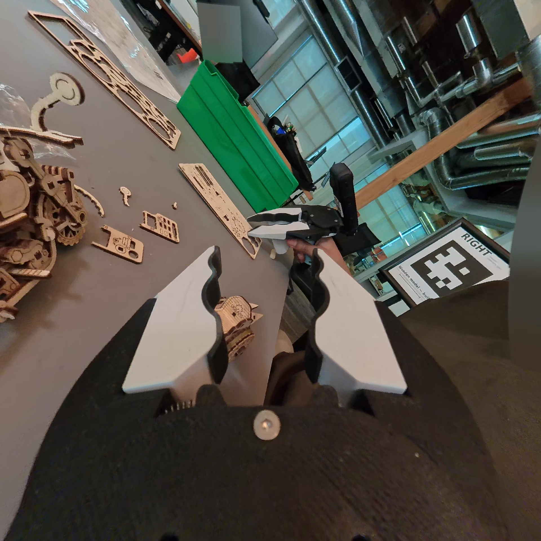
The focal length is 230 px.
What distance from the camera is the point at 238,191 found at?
489 millimetres

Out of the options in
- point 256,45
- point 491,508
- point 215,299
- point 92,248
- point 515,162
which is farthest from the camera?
point 256,45

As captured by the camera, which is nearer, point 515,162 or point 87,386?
point 87,386

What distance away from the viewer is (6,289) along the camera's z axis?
8.8 centimetres

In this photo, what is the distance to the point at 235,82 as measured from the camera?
2759mm

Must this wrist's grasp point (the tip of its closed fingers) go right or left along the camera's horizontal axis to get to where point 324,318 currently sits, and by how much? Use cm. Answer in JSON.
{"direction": "right", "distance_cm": 2.0}

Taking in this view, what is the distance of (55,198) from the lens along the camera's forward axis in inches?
4.23

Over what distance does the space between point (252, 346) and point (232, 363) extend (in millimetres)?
40

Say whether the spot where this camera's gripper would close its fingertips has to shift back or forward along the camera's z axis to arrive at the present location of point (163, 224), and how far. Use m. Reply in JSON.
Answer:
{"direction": "forward", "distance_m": 0.063}

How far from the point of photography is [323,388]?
0.063m

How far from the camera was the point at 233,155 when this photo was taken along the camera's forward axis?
0.466 m

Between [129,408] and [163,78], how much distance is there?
2.121ft

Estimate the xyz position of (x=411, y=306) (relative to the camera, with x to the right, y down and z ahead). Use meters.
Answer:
(0.465, 0.120, 0.747)

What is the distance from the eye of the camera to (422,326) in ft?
1.032

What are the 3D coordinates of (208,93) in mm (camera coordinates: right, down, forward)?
(-117, -334, 429)

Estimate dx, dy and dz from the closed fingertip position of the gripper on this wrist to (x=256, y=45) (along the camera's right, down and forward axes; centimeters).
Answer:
(-27.8, -455.3, 446.0)

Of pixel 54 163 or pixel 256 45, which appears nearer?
pixel 54 163

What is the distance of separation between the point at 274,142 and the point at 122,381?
69.31 inches

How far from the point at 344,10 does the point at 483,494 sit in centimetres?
583.2

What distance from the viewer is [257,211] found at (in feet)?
1.654

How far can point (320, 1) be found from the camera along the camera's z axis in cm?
449.2

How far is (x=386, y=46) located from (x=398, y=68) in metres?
0.364

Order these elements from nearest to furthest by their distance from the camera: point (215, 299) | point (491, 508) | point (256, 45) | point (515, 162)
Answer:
1. point (491, 508)
2. point (215, 299)
3. point (515, 162)
4. point (256, 45)

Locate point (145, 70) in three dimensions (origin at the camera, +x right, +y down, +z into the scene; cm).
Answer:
(-23.1, -37.0, 41.9)

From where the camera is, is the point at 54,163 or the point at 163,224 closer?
the point at 54,163

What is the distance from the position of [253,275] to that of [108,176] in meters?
0.194

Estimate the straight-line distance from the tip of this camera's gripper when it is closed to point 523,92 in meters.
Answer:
3.432
